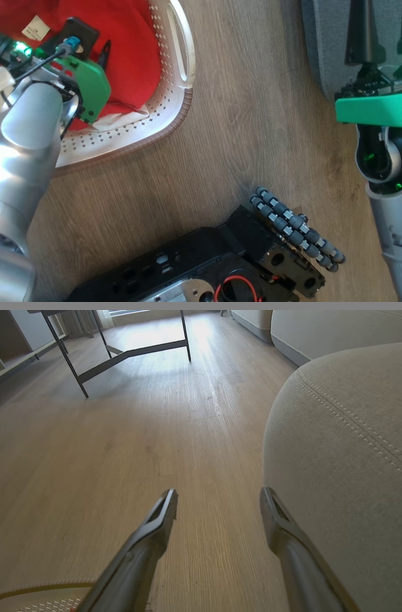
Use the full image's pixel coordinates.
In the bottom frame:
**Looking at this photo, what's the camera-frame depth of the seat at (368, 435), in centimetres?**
16.1 cm

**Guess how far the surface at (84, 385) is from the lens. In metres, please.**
1.364 m

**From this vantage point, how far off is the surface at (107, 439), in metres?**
0.858 m

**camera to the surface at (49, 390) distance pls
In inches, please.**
55.5 in

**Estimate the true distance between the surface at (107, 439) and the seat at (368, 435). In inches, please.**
34.1 in

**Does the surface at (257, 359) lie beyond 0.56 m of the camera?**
yep

